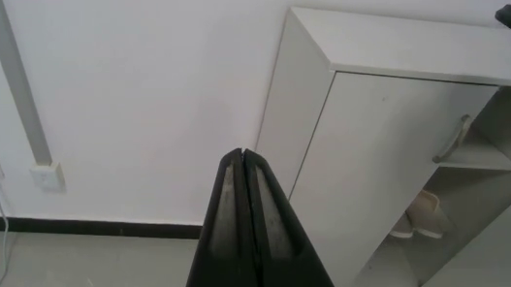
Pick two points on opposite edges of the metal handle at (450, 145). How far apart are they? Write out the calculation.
True span ≈ 8.9 cm
Edge pixels: (439, 162), (470, 117)
Span in the image = √((470 − 439)² + (162 − 117)²) = 55 px
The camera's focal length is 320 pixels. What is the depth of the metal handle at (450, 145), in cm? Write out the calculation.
Depth = focal length × true span ÷ span in the image = 320 × 8.9 ÷ 55 = 51.8 cm
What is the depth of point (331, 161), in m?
0.54
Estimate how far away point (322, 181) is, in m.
0.57
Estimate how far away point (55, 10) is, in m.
0.64
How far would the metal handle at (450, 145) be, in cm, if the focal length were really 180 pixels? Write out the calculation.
Depth = focal length × true span ÷ span in the image = 180 × 8.9 ÷ 55 = 29.1 cm
